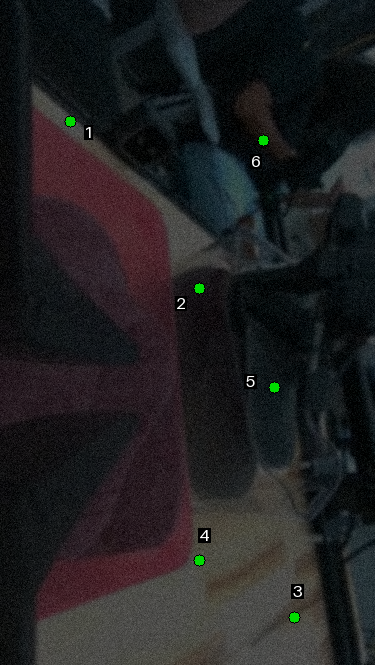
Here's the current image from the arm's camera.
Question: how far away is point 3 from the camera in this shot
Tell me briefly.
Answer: Around 52.0cm.

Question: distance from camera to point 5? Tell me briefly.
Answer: Its depth is about 33.2cm.

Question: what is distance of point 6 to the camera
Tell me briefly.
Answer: Close to 163.7cm.

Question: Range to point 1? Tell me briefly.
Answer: About 38.8cm from the camera.

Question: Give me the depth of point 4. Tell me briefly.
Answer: That's 38.5cm.

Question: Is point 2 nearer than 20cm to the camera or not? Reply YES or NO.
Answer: NO

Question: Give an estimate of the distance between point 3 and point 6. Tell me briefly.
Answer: About 155.8cm, straight-line.

